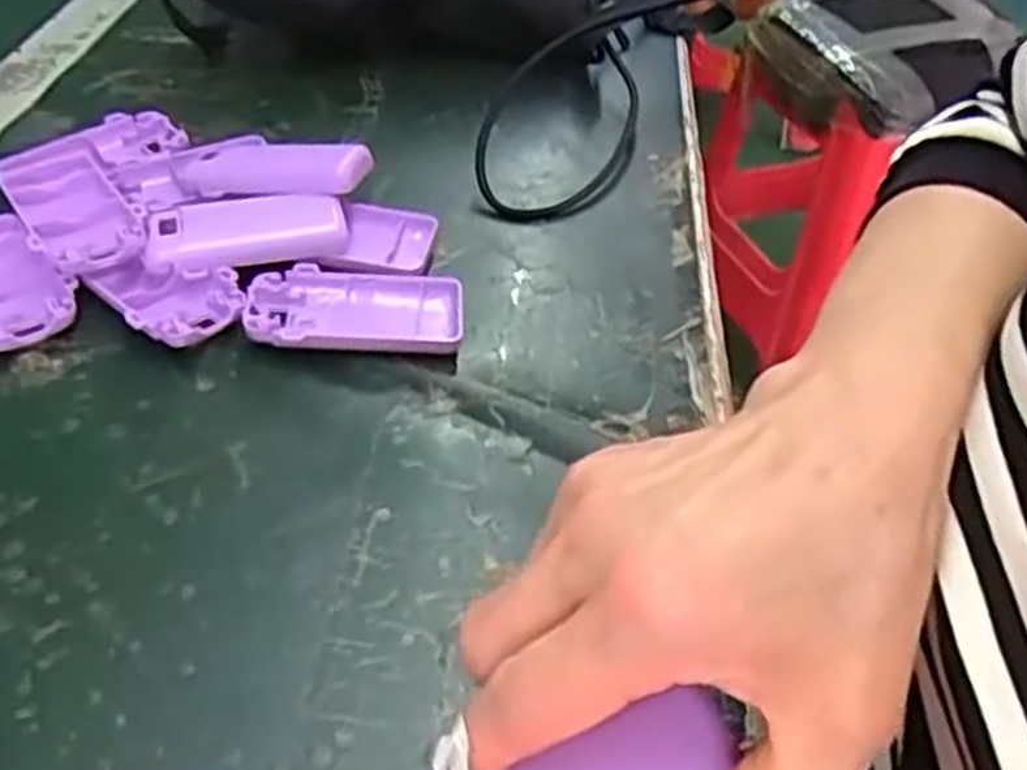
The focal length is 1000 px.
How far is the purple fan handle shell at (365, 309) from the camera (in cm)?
44.3
